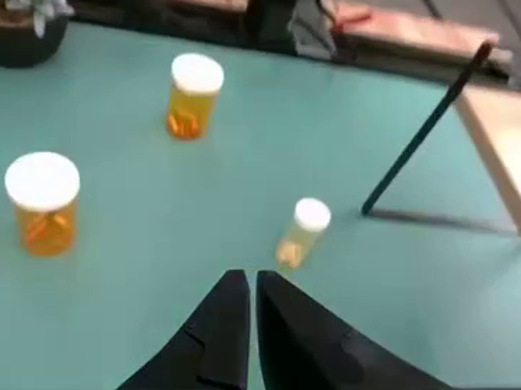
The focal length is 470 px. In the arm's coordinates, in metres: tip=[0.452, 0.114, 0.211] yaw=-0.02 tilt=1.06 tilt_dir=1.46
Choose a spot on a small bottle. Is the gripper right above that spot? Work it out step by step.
Small bottle: pixel (302, 231)
Spot straight below the gripper: below the image
Error right in the image ~ 0.082 m
Error up in the image ~ 0.159 m
Image right, in the arm's axes = (cos(yaw), sin(yaw)) = (cos(-0.02), sin(-0.02)) = (1.000, -0.020)
Image up, in the arm's axes = (-sin(yaw), cos(yaw)) = (0.020, 1.000)
Move = error right * image right + error up * image up = 0.082 * (1.000, -0.020) + 0.159 * (0.020, 1.000) = (0.085, 0.157) m
Target = tip + move = (0.452, 0.114) + (0.085, 0.157) = (0.537, 0.271) m
Distance to move = sqrt(0.085**2 + 0.157**2) = 0.179 m
Lined up (within 0.02 m)? 0.179 >= 0.02, so no
